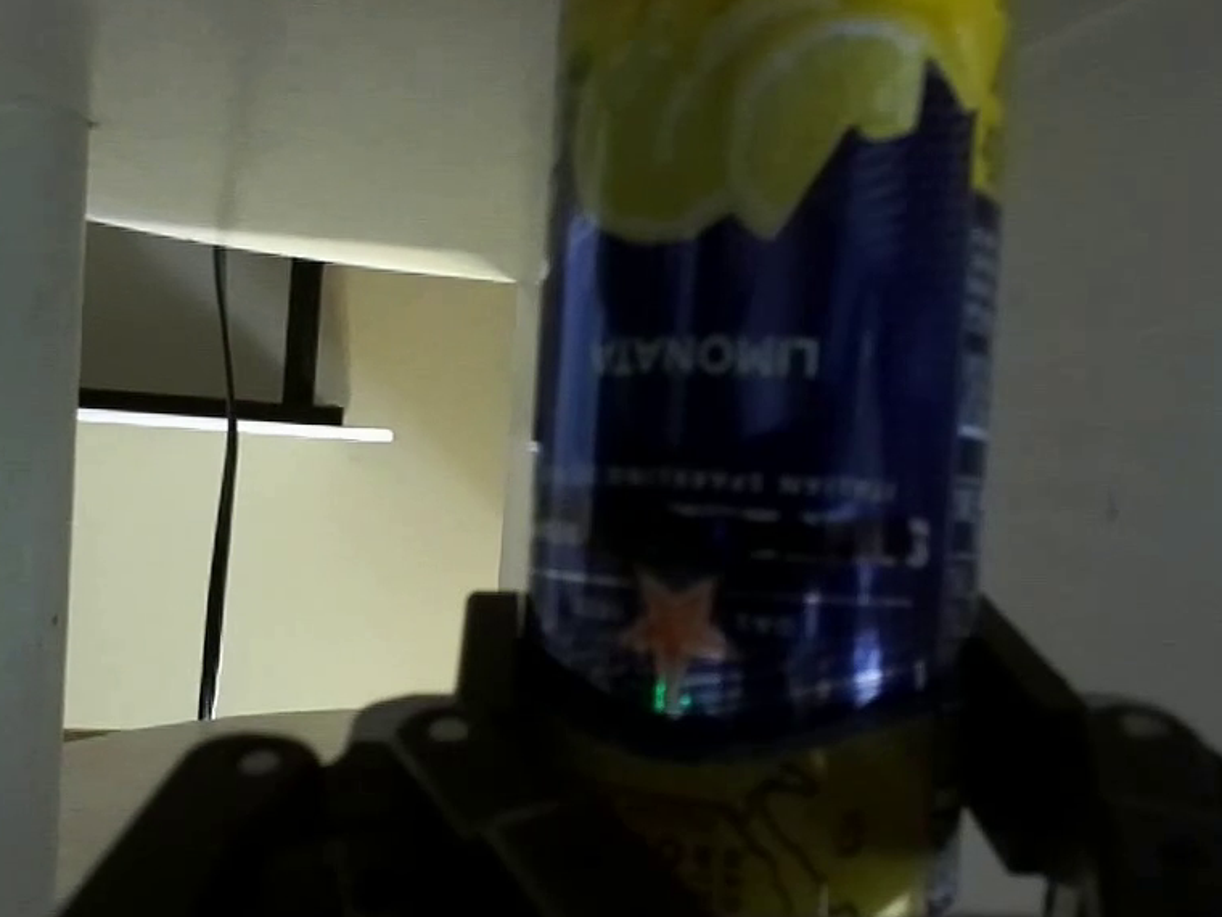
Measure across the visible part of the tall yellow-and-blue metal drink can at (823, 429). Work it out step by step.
Real size ≈ 5.4 cm
Edges: (535, 413), (988, 439)
Size in pixels = √((988 − 535)² + (439 − 413)²) = 454 px
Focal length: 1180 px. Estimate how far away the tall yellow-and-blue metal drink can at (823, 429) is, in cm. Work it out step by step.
Depth = focal length × real size / size in pixels = 1180 × 5.4 / 454 = 14.0 cm
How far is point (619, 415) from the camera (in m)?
0.136
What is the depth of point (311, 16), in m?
0.245
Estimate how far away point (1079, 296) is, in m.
0.210
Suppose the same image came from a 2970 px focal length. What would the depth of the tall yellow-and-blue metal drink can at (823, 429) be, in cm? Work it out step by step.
Depth = focal length × real size / size in pixels = 2970 × 5.4 / 454 = 35.3 cm
